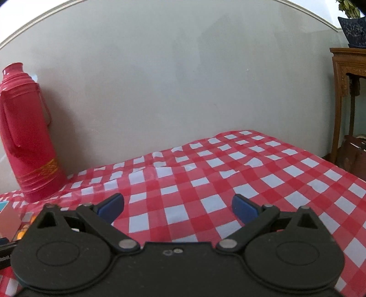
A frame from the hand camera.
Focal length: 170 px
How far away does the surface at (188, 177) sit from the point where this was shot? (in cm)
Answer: About 32.0 centimeters.
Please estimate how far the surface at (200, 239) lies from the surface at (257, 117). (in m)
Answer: I get 0.494 meters.
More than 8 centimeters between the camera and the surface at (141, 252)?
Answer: No.
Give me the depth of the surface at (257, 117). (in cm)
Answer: It's roughly 54.0 centimeters from the lens.
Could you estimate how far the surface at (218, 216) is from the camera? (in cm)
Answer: 21.5 centimeters or so.
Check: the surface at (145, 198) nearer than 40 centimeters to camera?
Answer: Yes.
